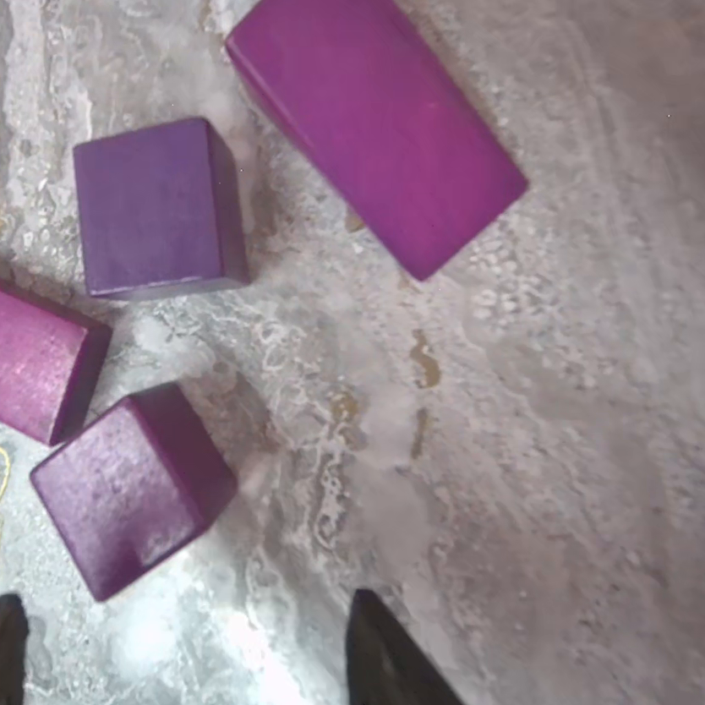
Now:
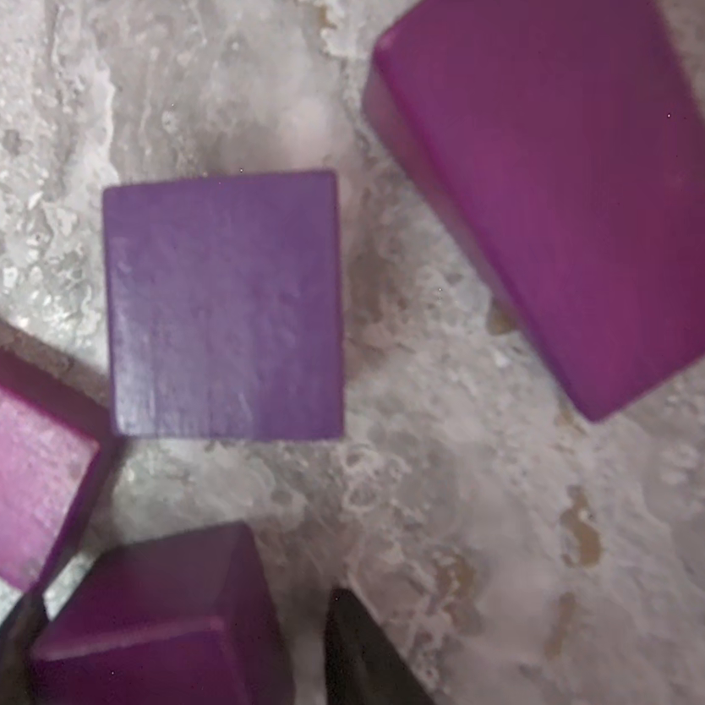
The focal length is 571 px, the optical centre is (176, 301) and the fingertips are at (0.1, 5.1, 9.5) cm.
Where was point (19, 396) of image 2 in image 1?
[35, 306]
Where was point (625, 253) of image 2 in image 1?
[408, 156]
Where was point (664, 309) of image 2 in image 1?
[446, 192]
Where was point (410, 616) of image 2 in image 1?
[316, 442]
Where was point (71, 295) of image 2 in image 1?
[70, 246]
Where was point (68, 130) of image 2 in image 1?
[62, 135]
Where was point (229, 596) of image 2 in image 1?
[164, 402]
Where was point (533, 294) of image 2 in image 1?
[355, 191]
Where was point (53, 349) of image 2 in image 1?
[59, 285]
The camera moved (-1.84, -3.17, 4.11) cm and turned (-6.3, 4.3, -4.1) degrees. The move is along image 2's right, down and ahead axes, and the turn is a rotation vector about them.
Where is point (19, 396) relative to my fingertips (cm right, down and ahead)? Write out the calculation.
Match in image 1: (35, 306)
Lens distortion: small
Corrected for the turn = (35, 306) rotated by (6.3, -4.3, 4.1) degrees = (-10, 230)
Disparity in y = 230 − 396 = -166 px
Pixels from centre = 230 − 301 = -71 px
Depth = (focal length × move down − pixels from centre × move ahead) / disparity = (571 × (-3.17) − (-71) × 4.11) / (-166) = (-1810.07 − (-291.81)) / (-166) = -1518.26 / (-166) = 9.1 cm
Right of the camera = (x − centre x) × depth / focal length = (19 − 176) × 9.1 / 571 = -2.5 cm
Down from the camera = (y − centre y) × depth / focal length = (396 − 301) × 9.1 / 571 = 1.5 cm
Offset = (right, down, depth) − fingertips = (-2.5, 1.5, 9.1) − (0.1, 5.1, 9.5) = (-2.6, -3.6, -0.4) cm
Would the fingertips close on that exact spot? no
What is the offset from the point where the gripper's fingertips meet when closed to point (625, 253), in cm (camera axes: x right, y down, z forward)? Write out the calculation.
Match in image 1: (408, 156)
Lens distortion: small
Corrected for the turn = (408, 156) rotated by (6.3, -4.3, 4.1) degrees = (378, 108)
Disparity in x = 378 − 625 = -247 px
Pixels from centre = 378 − 176 = 202 px
Depth = (focal length × move right − pixels from centre × move ahead) / disparity = (571 × (-1.84) − 202 × 4.11) / (-247) = (-1050.64 − 830.22) / (-247) = -1880.86 / (-247) = 7.6 cm
Right of the camera = (x − centre x) × depth / focal length = (625 − 176) × 7.6 / 571 = 6.0 cm
Down from the camera = (y − centre y) × depth / focal length = (253 − 301) × 7.6 / 571 = -0.6 cm
Offset = (right, down, depth) − fingertips = (6.0, -0.6, 7.6) − (0.1, 5.1, 9.5) = (5.9, -5.7, -1.9) cm
Would the fingertips close on that exact spot? no
